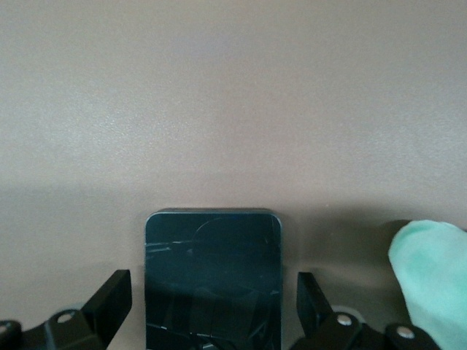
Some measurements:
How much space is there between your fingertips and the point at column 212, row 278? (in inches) Roughly 0.6 inches.
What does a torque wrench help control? How tightly a fastener is turned
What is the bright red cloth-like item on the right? The soft, cloth-like item on the right is pale mint green, not red.
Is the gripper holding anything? It doesn't appear to be; a dark glossy object is between its open fingers
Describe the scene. A plain greyish-beige surface fills most of the view. At the bottom, a dark, glossy object with rounded corners sits between two black gripper fingers. A pale mint-green, cloth-like item is at the right edge.
